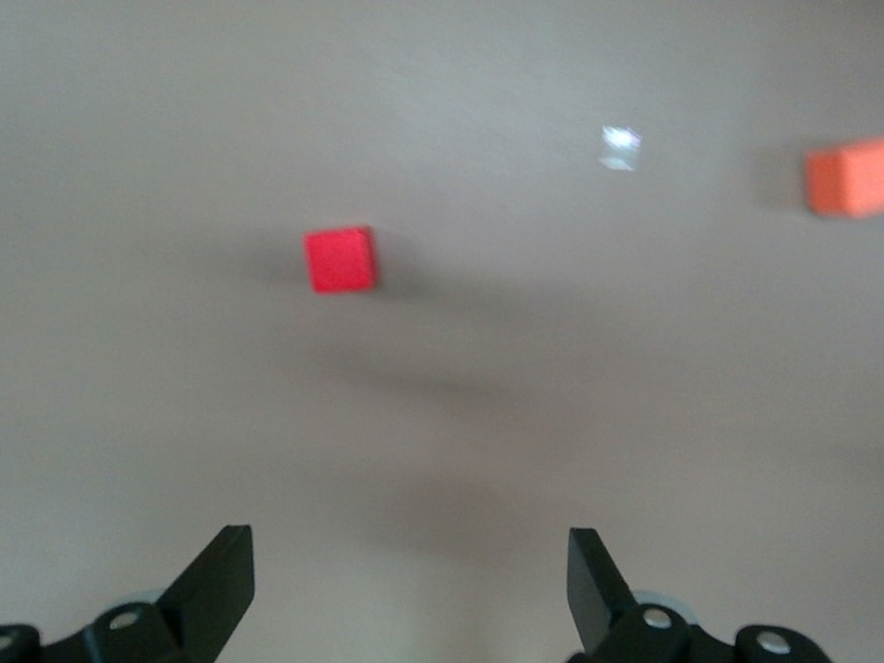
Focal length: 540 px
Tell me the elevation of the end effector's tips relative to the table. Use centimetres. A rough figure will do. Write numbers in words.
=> thirty-four centimetres
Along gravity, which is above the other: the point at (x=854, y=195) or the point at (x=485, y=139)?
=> the point at (x=854, y=195)
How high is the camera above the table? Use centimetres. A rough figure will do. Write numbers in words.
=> forty-eight centimetres
